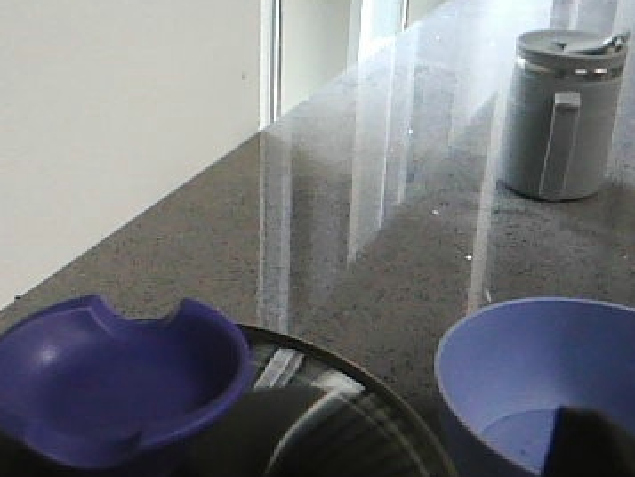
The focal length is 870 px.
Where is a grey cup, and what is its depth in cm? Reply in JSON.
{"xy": [568, 72], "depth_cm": 67.4}
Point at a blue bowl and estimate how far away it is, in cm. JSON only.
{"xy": [522, 360], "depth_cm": 46.2}
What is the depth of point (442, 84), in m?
0.98
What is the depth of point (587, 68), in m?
0.67
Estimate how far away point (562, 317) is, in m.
0.46
